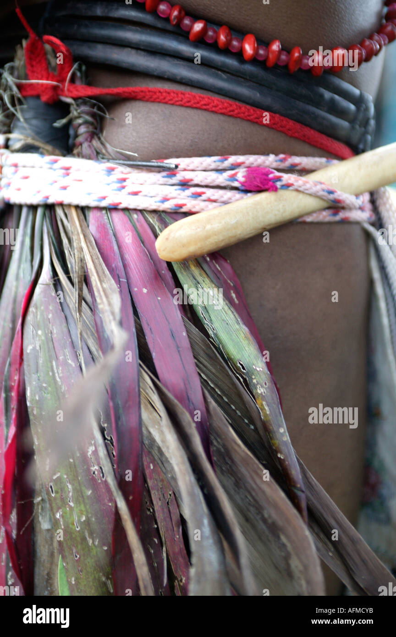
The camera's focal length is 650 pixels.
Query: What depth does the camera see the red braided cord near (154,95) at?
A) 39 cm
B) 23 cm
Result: A
